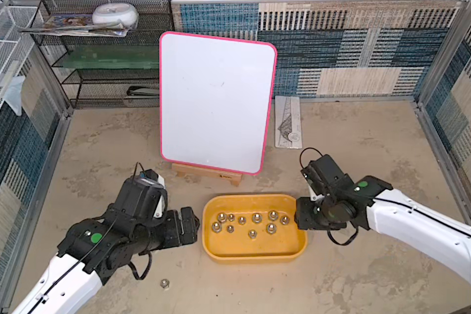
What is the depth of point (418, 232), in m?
0.527
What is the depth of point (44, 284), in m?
0.469
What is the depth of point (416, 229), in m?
0.532
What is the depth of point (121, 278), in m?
0.875
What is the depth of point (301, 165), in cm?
70.1
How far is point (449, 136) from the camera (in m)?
1.135
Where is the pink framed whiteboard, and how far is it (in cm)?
(213, 86), 90.8 cm
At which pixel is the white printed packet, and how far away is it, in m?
(288, 107), 1.204 m
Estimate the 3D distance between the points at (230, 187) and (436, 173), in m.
0.586
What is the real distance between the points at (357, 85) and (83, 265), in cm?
102.3
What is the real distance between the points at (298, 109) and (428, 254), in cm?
72.3
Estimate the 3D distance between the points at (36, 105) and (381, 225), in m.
0.992
